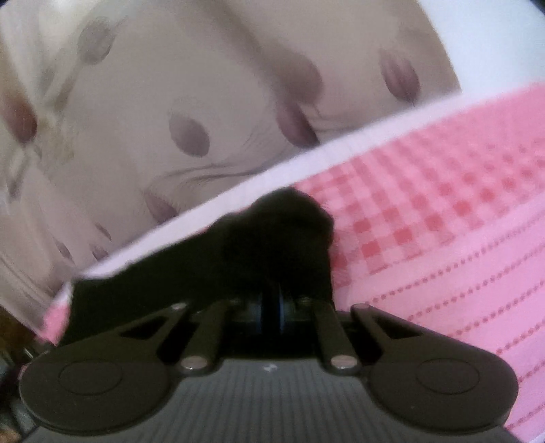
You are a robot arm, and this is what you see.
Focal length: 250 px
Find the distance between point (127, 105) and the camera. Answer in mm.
319 millimetres, roughly.
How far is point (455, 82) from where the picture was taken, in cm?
Maybe 26.9 centimetres.
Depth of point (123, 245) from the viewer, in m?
Roughly 0.475 metres from the viewpoint.
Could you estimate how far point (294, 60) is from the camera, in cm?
About 25.2 centimetres.
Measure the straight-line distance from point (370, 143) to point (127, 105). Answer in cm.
Looks like 36.1 centimetres.
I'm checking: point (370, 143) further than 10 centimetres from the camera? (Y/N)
Y.
